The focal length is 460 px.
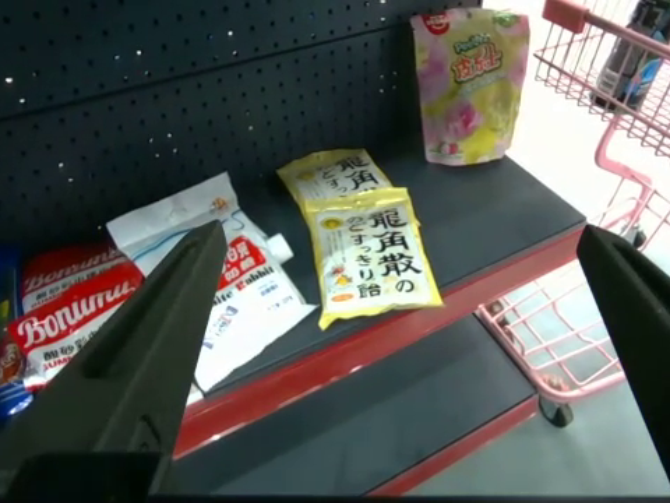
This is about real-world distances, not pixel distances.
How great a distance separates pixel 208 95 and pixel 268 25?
0.105 meters

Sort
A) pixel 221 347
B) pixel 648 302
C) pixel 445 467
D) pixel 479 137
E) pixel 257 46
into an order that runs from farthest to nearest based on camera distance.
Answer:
pixel 445 467
pixel 479 137
pixel 257 46
pixel 221 347
pixel 648 302

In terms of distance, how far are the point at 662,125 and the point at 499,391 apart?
531 millimetres

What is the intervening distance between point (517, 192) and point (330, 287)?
31.0 cm

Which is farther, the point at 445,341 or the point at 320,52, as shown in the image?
the point at 445,341

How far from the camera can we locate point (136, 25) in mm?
472

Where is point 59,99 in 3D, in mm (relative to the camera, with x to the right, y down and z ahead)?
(-278, -153, 486)

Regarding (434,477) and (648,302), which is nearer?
(648,302)

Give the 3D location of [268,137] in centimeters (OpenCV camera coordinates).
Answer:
(-8.7, -15.1, 61.9)

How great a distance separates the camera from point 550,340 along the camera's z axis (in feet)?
3.318

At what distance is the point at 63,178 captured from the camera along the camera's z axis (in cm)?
53.7

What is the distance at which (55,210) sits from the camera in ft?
1.825

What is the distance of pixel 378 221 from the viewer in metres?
0.549

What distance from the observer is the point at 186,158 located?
1.928ft

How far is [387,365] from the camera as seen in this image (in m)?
0.865

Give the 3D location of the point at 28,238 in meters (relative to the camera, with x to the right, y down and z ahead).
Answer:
(-0.358, -0.015, 0.563)

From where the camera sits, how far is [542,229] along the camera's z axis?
0.561m

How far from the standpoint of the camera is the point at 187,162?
0.591 meters

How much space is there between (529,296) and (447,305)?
2.167ft

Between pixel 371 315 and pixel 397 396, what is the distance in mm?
418

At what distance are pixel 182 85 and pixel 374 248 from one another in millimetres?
283

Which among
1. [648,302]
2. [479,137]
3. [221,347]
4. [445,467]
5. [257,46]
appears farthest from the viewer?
[445,467]

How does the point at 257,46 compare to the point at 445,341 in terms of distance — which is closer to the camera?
the point at 257,46
